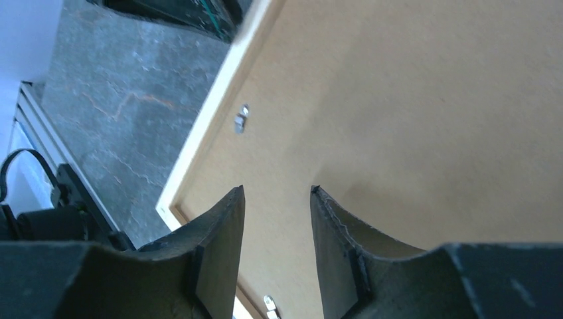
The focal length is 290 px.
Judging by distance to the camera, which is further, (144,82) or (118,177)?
(118,177)

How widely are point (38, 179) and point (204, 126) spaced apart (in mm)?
403

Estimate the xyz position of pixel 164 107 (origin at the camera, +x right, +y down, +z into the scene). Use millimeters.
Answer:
(-115, -53, 285)

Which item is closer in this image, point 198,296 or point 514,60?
point 198,296

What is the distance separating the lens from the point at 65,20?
39.7 cm

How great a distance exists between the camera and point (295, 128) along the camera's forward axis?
0.201 metres

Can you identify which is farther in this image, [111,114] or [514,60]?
[111,114]

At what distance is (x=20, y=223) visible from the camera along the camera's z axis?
31.4cm

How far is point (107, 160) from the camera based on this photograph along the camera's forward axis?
1.142 feet

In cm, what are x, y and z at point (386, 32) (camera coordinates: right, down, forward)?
(6.3, -7.5, 16.9)

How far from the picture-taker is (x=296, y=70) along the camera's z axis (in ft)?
0.643

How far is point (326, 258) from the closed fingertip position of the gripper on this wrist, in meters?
0.058

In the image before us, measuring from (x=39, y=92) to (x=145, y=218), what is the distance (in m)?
0.349

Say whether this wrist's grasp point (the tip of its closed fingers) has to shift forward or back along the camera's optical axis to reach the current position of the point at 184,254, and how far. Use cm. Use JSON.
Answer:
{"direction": "back", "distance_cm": 8.7}

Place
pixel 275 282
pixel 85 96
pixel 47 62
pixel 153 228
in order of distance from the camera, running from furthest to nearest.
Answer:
pixel 47 62 > pixel 85 96 > pixel 153 228 > pixel 275 282

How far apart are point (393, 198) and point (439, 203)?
0.024m

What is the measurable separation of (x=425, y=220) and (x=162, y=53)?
0.271 metres

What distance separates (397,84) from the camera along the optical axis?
0.167m

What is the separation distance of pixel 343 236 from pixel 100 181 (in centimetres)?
36.9

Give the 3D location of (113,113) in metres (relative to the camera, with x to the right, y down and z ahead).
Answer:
(-0.196, -0.055, 0.337)

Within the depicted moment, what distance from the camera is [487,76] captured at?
0.143 metres

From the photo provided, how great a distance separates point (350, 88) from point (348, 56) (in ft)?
0.068

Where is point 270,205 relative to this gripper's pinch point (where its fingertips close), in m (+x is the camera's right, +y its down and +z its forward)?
(-0.005, 0.016, 0.060)

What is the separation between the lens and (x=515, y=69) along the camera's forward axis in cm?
13.8

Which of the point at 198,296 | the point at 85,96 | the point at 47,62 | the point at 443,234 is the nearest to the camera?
the point at 198,296

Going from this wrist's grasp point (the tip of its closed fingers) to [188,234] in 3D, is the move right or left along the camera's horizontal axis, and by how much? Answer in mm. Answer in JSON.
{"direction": "left", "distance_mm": 26}

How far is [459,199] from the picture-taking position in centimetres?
15.2
